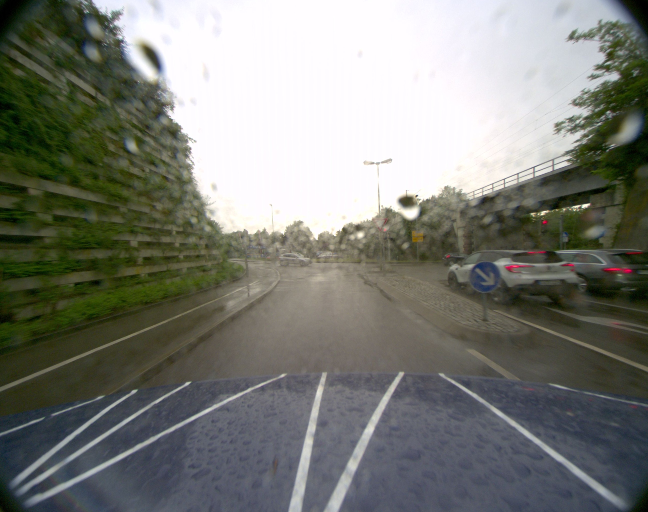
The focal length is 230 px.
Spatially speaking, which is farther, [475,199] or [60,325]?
[475,199]

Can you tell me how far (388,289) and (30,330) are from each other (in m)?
10.1

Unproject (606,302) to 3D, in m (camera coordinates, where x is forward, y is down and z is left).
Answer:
(7.00, 1.36, -8.65)

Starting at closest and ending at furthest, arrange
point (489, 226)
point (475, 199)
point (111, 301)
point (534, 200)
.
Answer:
point (111, 301), point (534, 200), point (475, 199), point (489, 226)

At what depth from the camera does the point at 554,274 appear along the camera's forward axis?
563 centimetres

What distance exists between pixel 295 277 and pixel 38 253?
1163 cm

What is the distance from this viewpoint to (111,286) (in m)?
6.97

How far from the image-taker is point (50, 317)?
4.71 meters

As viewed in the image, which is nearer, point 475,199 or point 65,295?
point 65,295

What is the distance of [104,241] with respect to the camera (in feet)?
21.3

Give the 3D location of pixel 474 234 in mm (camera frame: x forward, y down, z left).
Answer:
(34243, -3680, -22514)

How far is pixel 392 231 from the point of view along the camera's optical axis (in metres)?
39.5

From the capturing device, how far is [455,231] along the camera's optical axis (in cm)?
3773

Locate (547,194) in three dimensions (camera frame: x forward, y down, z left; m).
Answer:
(22.13, -6.18, -21.61)

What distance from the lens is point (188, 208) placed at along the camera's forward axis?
37.5 feet

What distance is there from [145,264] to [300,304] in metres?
6.24

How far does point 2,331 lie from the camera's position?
409 centimetres

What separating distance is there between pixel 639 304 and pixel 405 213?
124 ft

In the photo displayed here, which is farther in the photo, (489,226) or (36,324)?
(489,226)

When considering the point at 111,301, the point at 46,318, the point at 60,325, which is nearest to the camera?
the point at 60,325

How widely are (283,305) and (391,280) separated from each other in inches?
258

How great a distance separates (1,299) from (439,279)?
51.3 ft

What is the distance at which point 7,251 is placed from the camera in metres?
4.95
